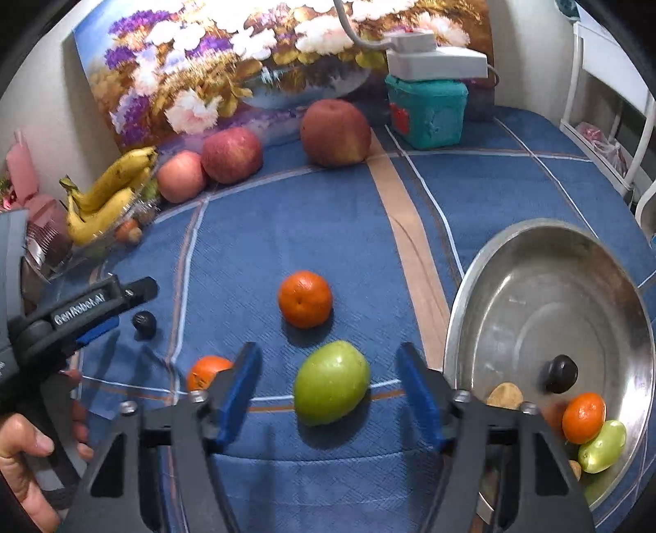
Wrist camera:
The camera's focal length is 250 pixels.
what depth is the green fruit @ x=331, y=383 at
(in millimetres) No need to be exact. 123 millimetres
From where this photo was taken, how far away is the teal box @ x=427, y=111, in millimetres? No need to be exact. 205 millimetres
How far does the dark fruit @ x=144, y=323 lie from the point of view of this shot, in millimetres? No need to be exact. 188 millimetres
Looking from the camera, how much further away is the surface at x=280, y=260 than the surface at x=116, y=309, in millimetres? No need to be exact. 87 millimetres
Which is further into the scene, the surface at x=258, y=288 or the surface at x=299, y=382? the surface at x=258, y=288
